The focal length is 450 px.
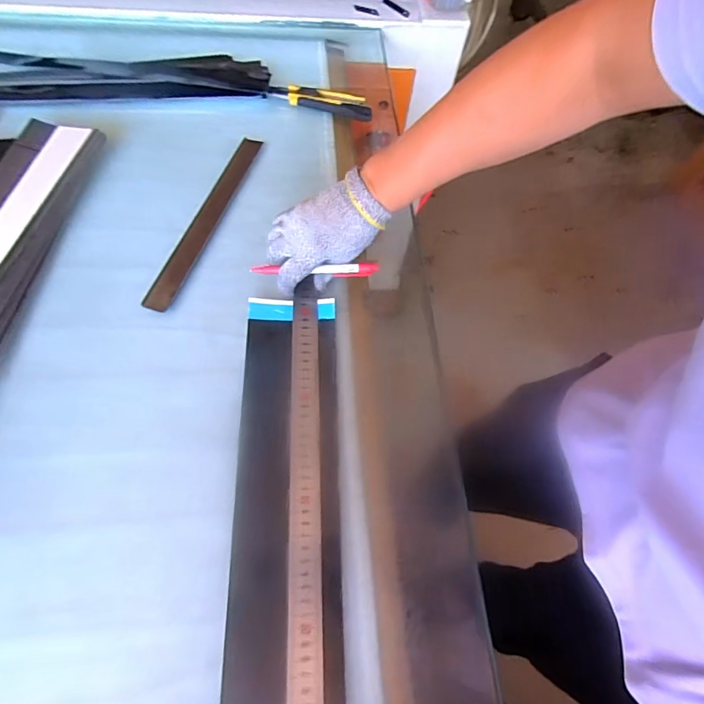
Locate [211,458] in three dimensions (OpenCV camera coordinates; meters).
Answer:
(-0.138, 0.105, 0.442)

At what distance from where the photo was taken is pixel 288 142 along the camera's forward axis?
64.6 centimetres

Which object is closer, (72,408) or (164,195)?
(72,408)

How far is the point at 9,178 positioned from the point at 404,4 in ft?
2.43

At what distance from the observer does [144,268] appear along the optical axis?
0.54 metres

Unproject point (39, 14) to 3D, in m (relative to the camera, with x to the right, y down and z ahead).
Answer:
(-0.530, -0.573, 0.765)

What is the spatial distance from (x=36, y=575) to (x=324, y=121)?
640mm

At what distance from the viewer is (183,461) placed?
437mm

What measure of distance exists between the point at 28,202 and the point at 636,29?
0.63m

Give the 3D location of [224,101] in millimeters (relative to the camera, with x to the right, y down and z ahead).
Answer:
(-186, -366, 659)

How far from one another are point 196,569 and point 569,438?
347mm

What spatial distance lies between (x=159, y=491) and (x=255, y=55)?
0.76 m

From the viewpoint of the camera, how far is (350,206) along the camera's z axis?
0.44 metres

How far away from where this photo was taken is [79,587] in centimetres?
37.8

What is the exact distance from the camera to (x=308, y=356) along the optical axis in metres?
0.48

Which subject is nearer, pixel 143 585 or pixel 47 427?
pixel 143 585

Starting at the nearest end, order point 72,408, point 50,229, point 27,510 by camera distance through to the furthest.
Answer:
point 27,510, point 72,408, point 50,229

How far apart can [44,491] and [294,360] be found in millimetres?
259

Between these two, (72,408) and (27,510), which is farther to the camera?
(72,408)

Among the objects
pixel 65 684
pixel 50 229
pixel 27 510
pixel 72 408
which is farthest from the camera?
pixel 50 229

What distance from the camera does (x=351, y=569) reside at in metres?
0.39

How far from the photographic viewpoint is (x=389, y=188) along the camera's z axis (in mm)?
424

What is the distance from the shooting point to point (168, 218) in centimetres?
57.4
